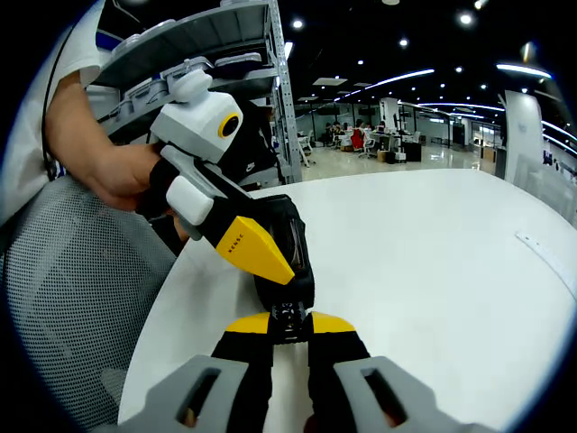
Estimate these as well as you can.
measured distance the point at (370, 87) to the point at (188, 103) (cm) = 659.2
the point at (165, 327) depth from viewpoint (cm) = 14.3
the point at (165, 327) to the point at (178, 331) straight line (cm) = 1.9
